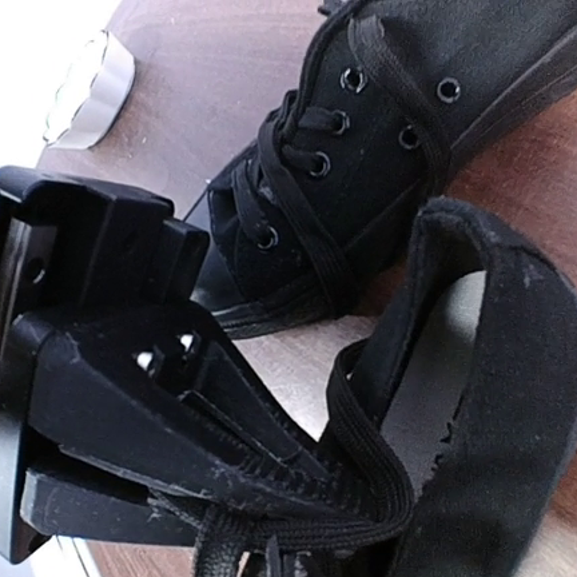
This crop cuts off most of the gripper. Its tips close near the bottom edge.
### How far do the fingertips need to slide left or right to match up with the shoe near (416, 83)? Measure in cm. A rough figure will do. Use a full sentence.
Laterally, the shoe near (416, 83) lies away from the gripper tips by 4 centimetres right.

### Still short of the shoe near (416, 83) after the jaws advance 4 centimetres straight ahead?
yes

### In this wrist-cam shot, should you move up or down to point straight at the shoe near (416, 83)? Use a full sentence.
Pointing the TCP at the shoe near (416, 83) means moving it in the image up.

